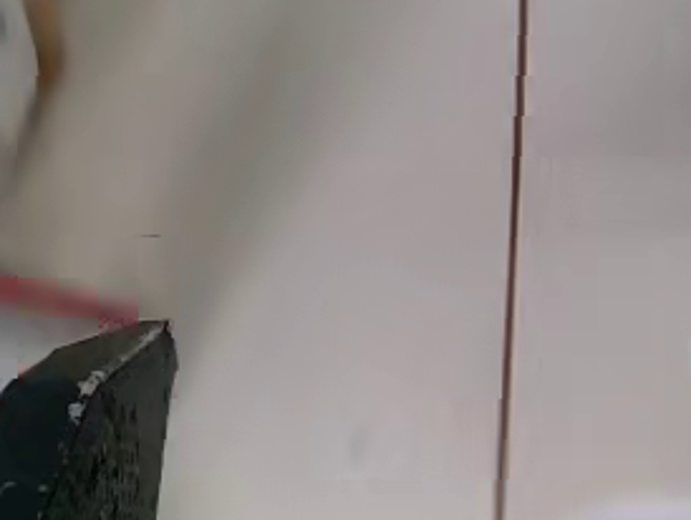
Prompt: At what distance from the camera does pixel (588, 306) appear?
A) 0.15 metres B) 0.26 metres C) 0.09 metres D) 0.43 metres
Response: B

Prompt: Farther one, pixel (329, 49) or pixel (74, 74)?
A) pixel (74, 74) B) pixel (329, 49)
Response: A

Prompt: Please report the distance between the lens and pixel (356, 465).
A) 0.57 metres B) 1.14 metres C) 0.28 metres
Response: C

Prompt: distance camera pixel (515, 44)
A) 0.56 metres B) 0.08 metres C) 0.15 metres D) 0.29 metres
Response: D

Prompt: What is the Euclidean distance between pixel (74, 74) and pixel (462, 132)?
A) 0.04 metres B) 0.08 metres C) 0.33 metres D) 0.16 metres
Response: D

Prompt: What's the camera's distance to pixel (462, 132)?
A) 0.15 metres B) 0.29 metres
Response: B

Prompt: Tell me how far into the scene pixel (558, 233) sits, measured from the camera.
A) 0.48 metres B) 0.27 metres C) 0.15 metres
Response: B

